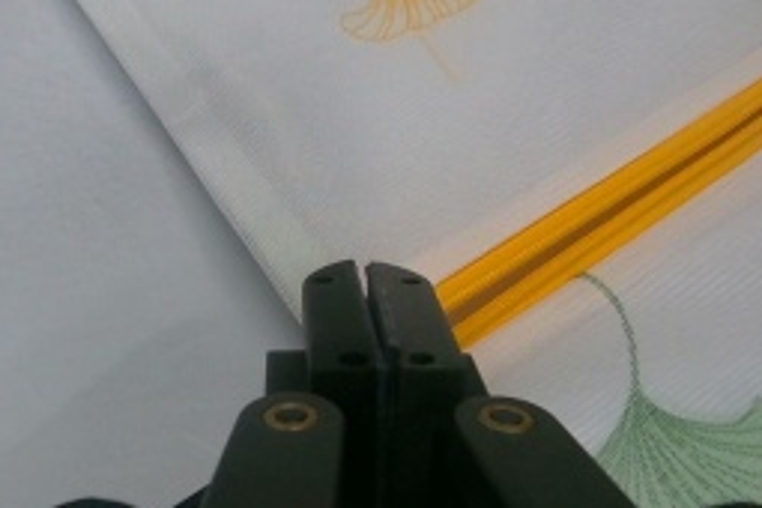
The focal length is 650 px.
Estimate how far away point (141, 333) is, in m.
0.131
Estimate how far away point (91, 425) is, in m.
0.125
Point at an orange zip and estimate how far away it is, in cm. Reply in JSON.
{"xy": [640, 168], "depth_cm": 15.2}
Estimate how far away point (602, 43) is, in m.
0.164
